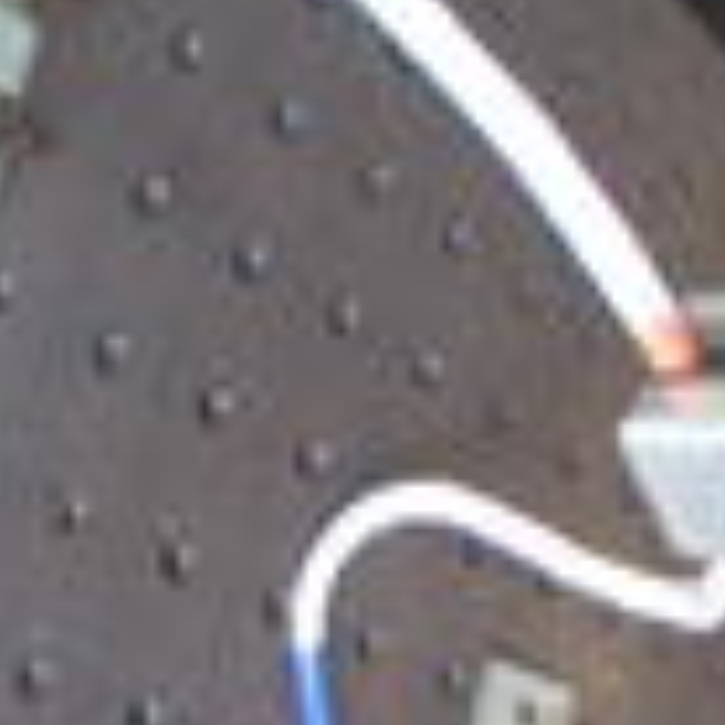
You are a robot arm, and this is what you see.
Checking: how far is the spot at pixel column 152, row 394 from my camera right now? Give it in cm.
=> 22.3
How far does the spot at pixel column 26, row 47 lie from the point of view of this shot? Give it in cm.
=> 18.0
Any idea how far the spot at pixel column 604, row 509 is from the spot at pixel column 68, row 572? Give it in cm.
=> 14.8
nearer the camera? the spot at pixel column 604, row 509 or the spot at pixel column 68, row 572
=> spot at pixel column 68, row 572
